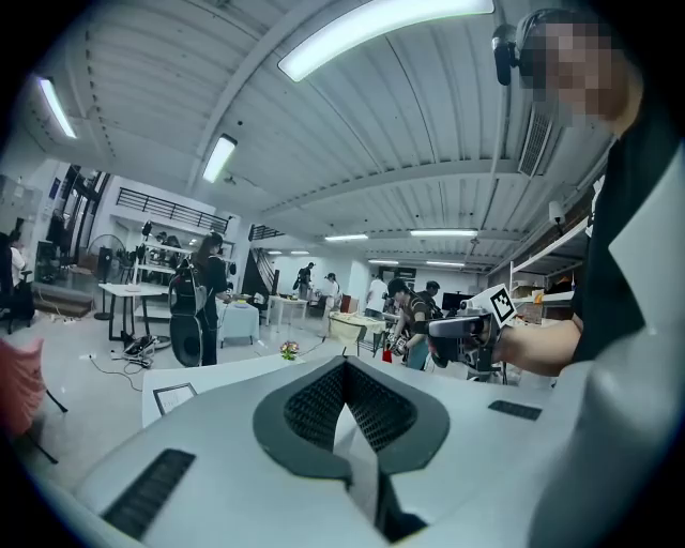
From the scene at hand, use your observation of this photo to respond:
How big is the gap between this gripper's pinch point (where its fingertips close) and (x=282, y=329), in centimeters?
414.2

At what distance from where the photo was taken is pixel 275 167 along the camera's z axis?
218.5 cm

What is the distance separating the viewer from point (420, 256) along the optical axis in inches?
183.13

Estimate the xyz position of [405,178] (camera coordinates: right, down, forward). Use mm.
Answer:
(796, -1249, 1811)

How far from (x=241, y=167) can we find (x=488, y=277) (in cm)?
690.9

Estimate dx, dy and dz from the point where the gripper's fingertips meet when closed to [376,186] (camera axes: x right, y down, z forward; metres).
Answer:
(0.460, -1.305, 1.969)

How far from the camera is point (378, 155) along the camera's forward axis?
1736mm

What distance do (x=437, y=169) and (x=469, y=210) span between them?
4.505 feet

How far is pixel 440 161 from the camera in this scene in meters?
1.550

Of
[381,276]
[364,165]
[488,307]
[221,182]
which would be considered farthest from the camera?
[381,276]

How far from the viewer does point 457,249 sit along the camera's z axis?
13.888 feet

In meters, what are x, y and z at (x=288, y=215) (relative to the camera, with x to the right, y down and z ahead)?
(-1.426, -1.575, 3.973)

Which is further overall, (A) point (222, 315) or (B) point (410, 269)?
(B) point (410, 269)

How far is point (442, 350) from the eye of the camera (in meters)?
0.288

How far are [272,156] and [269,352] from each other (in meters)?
3.093

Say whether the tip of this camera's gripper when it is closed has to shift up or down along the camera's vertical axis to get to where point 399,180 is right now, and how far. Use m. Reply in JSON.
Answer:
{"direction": "up", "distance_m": 1.290}

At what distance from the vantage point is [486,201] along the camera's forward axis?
1.957 meters

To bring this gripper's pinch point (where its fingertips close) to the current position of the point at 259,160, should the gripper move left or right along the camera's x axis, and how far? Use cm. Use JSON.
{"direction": "left", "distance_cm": 127.7}

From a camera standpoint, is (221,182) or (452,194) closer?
(452,194)

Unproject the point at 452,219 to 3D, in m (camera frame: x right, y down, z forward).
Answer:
(2.226, -1.137, 2.833)

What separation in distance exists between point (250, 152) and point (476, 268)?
6298mm

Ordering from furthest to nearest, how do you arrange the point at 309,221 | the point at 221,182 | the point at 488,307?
the point at 309,221, the point at 221,182, the point at 488,307

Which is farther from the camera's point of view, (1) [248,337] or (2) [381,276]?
(2) [381,276]

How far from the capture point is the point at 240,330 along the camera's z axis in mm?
2320

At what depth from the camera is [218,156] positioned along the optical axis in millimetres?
1394

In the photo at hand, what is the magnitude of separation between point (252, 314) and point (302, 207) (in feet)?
7.461

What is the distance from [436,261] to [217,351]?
18.535ft
